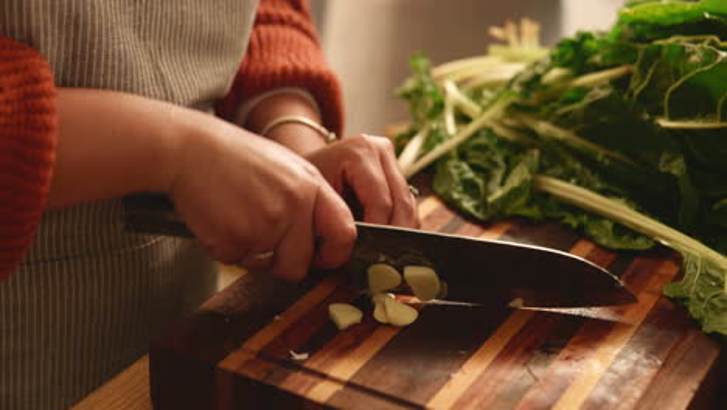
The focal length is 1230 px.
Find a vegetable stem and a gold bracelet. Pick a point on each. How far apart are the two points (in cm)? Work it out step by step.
Vegetable stem: at (459, 137), depth ≈ 98.8 cm
Gold bracelet: at (300, 121), depth ≈ 90.1 cm
Gap in the image plane ≈ 12.3 cm
Depth gap = 98.8 - 90.1 = 8.7 cm
Distance = √(gap in the image plane² + depth gap²) = √(12.3² + 8.7²) = 15.1 cm
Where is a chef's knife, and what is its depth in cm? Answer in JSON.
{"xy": [446, 260], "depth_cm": 77.8}
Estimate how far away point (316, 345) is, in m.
0.758
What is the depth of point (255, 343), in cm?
75.7
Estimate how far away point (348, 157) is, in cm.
82.9
